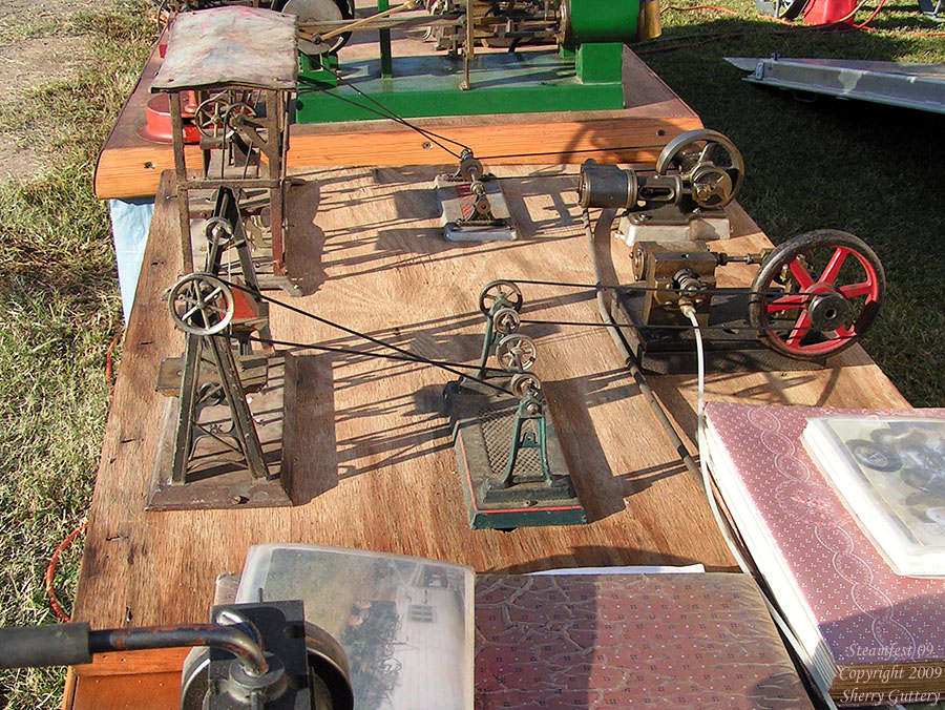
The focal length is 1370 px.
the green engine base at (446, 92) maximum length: 0.38 m
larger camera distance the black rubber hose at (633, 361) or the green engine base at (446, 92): The green engine base
